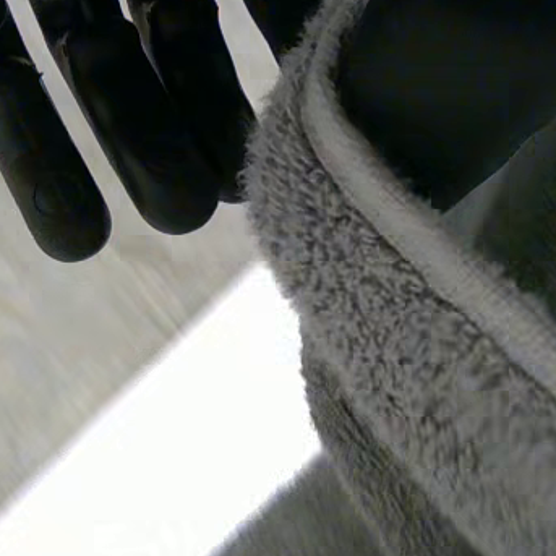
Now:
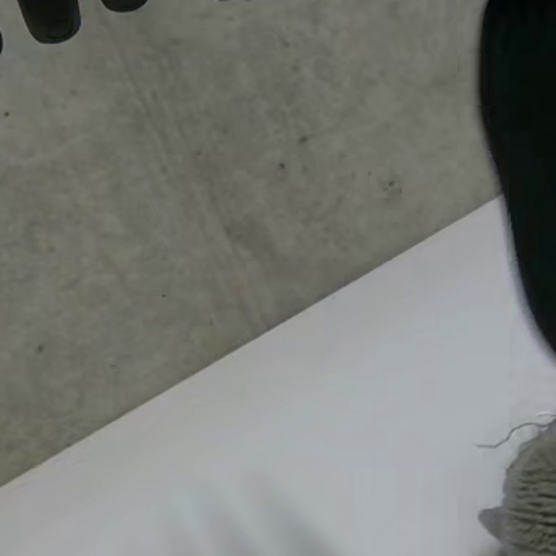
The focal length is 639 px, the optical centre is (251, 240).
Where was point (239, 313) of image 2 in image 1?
[151, 326]
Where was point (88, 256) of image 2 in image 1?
out of view
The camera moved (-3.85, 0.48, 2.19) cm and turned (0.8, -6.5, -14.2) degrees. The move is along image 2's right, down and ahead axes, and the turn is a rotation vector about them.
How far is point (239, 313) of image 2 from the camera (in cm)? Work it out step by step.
In image 1: (151, 326)
Lens distortion: small
Corrected for the turn = (151, 326) rotated by (-0.8, 6.5, 14.2) degrees = (205, 316)
Parallax in x = 205 - 239 = -34 px
Pixels from centre = 205 - 251 = -46 px
Depth = (focal length * move right - pixels from centre * move ahead) / parallax = (639 * (-3.85) - (-46) * 2.19) / (-34) = (-2460.15 - (-100.74)) / (-34) = -2359.41 / (-34) = 69.4 cm
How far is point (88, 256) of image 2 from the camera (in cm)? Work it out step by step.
In image 1: out of view, so can't triangulate
Estimated depth ~ 63.4 cm
